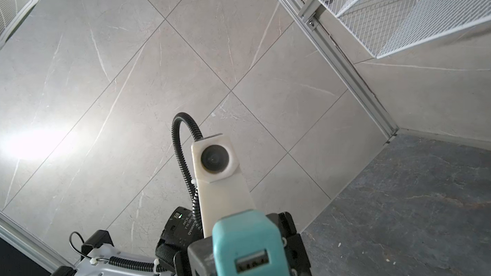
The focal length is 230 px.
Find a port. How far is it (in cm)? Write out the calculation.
Location: (253, 261)
Edges: (235, 267), (268, 255)
Size in the image = sqrt((268 - 235)^2 + (267 - 255)^2) = 35 px
Physical size ≈ 1.2 cm
Depth = focal length * physical size / size in the image = 230 * 1.2 / 35 = 7.9 cm
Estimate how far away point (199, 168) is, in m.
0.181
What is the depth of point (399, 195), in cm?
51.8
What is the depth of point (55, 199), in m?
0.702
